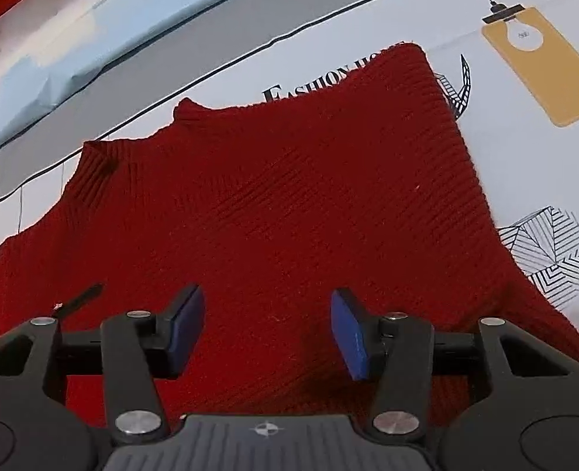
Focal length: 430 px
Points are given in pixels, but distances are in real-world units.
How distant is the point at (578,291) from the point at (556,302)? A rough figure will do. Spell it out. fifteen millimetres
How distant is the dark red ribbed knit sweater at (290,203) from the point at (372,354)? A rough figure will do. Spell it out. one hundred eighty millimetres
How distant is the point at (292,277) from the point at (526,367)? A rough figure will do. Spell it out. one hundred fifty-three millimetres
How distant is the point at (120,159) from the point at (239,159)? A rough figure will do. Spell it out. one hundred nineteen millimetres
Between the dark red ribbed knit sweater at (290,203) and the point at (372,354), which is further from where the shot was taken? the dark red ribbed knit sweater at (290,203)
Which is further off, the point at (578,291) or the point at (120,159)? the point at (120,159)
How far is the point at (239,159) from where the picture was taken? A rough figure will do. Spell it out. three hundred millimetres
Find the depth of the point at (526,367). A rough figure will do. Spell it out. seventy-nine millimetres
